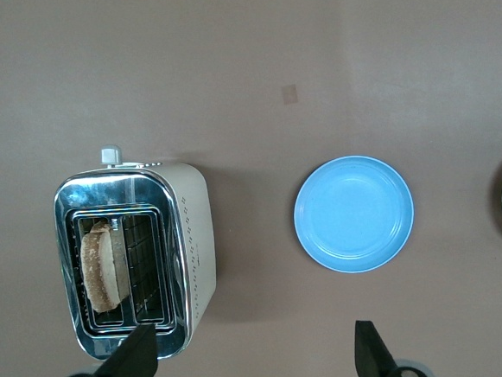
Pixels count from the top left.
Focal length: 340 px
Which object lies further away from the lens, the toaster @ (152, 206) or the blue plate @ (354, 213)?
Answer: the blue plate
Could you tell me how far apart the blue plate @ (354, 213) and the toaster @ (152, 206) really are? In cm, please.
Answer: roughly 33.1cm
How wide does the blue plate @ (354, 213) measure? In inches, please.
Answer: roughly 7.8in
